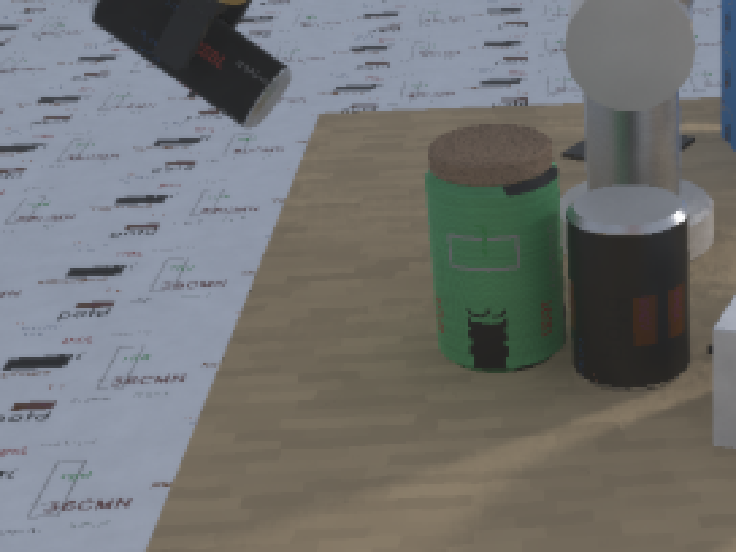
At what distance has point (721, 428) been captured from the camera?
0.843 metres

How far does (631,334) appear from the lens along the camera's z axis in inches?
35.36

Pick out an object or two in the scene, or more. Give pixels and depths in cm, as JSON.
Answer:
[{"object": "can", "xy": [215, 60], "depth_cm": 108.7}]

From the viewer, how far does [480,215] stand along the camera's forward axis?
0.910m

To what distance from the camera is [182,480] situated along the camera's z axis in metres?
0.884

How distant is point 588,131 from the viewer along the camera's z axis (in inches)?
42.54

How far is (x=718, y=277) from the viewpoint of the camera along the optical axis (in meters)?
1.056
